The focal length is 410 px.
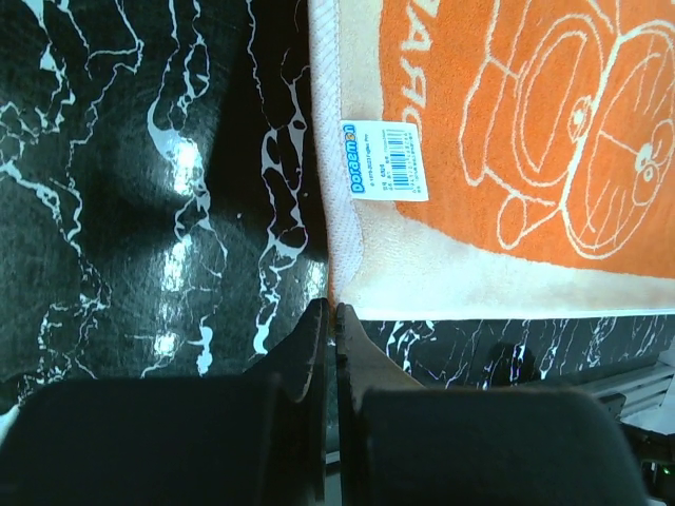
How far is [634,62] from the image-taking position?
1.088ft

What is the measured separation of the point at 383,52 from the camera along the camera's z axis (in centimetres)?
22.1

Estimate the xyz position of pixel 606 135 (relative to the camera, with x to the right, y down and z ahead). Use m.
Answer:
(0.220, -0.100, 0.335)

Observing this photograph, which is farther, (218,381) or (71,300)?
(71,300)

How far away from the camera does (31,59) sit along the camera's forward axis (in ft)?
0.504

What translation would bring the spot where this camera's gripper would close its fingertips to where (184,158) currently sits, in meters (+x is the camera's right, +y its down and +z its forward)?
(-0.071, -0.066, 0.043)

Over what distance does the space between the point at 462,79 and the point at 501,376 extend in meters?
0.288

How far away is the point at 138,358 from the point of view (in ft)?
0.685

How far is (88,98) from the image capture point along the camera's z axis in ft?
0.545

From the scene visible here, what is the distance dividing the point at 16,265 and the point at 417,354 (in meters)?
0.261

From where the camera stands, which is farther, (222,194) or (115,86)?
(222,194)

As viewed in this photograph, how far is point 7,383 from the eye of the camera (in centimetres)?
18.1

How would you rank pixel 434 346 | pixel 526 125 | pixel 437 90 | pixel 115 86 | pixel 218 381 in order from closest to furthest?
pixel 218 381 < pixel 115 86 < pixel 437 90 < pixel 526 125 < pixel 434 346

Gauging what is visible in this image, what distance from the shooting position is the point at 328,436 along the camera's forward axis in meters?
0.100

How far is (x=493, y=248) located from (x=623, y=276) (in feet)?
0.582

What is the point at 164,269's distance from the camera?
7.97 inches

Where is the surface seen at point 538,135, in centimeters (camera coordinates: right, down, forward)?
(14.3, -8.7, 29.4)

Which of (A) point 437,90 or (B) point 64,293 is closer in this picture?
(B) point 64,293

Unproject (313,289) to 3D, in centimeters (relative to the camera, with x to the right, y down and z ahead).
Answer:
(-1.6, 2.0, 25.4)

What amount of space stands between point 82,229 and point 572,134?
33.0 centimetres

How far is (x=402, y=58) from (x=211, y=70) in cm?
10.5

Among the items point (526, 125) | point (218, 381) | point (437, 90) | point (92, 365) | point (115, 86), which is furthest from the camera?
point (526, 125)

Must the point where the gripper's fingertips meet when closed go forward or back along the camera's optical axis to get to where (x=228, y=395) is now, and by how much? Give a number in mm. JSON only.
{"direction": "back", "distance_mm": 116}

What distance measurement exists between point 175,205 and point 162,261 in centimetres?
2.9

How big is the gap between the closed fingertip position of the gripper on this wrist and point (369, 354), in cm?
5.8

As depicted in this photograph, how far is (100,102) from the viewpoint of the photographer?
6.65 inches

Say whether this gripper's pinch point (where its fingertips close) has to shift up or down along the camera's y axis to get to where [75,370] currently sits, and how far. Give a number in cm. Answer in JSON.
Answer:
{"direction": "down", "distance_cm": 3.5}
